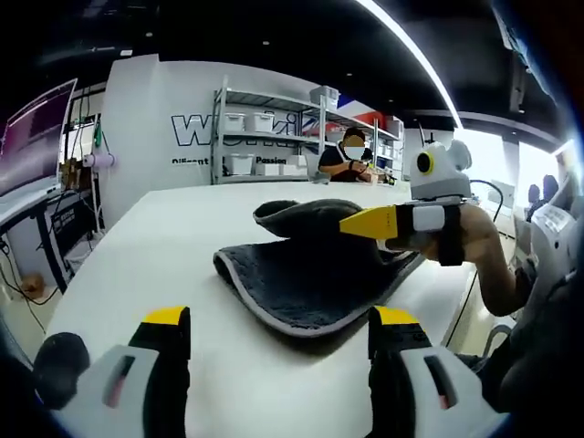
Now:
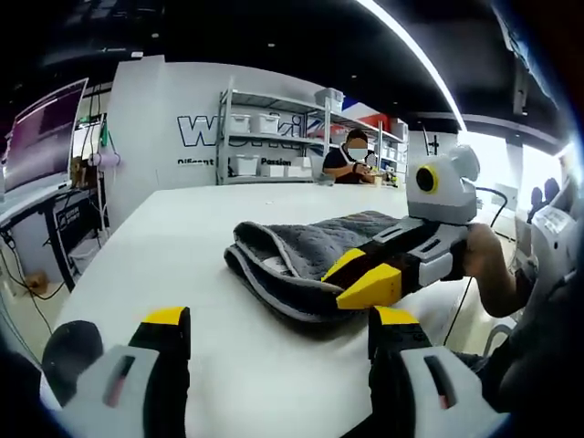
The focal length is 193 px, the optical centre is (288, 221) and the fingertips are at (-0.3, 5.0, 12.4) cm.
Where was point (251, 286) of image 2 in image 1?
[240, 295]
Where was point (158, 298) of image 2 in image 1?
[148, 303]
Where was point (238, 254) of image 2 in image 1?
[227, 259]
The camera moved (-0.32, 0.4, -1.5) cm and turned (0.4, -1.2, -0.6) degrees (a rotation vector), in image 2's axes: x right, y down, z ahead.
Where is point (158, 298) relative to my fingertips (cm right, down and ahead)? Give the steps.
Match in image 1: (148, 303)
Lens distortion: too large to triangulate
Depth by eye ≈ 17.0 cm
Right of the camera ≈ -14.8 cm
Down from the camera ≈ 8.9 cm
Offset = (right, down, depth) − fingertips = (-14.8, 8.9, 17.0) − (-0.3, 5.0, 12.4) = (-14.5, 3.9, 4.6) cm
Between the fingers? no
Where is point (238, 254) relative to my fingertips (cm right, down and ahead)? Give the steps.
Match in image 1: (227, 259)
Lens distortion: small
With the camera's turn undone = (227, 259) rotated by (-0.4, 1.2, 0.6) degrees = (231, 260)
Parallax in x = 231 − 238 = -7 px, too small to triangulate
Depth by eye ≈ 21.3 cm
Right of the camera ≈ -5.7 cm
Down from the camera ≈ 3.8 cm
Offset = (right, down, depth) − fingertips = (-5.7, 3.8, 21.3) − (-0.3, 5.0, 12.4) = (-5.4, -1.2, 8.9) cm
Between the fingers? no
